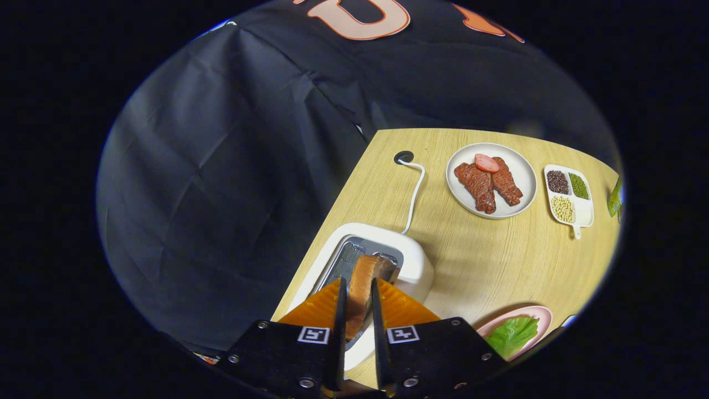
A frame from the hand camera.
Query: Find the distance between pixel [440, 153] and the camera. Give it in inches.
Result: Depth: 16.6 inches.
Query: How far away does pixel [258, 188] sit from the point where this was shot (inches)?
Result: Roughly 25.9 inches from the viewpoint.
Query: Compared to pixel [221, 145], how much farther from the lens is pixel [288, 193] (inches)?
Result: I'd say 10.8 inches.
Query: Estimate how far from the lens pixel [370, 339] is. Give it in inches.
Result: 5.2 inches.
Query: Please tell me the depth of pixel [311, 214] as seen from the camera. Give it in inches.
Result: Pixel [311, 214] sits about 34.9 inches away.
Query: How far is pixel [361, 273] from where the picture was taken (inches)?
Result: It's about 5.1 inches away.
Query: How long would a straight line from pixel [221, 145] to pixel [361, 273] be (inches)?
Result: I'd say 28.0 inches.
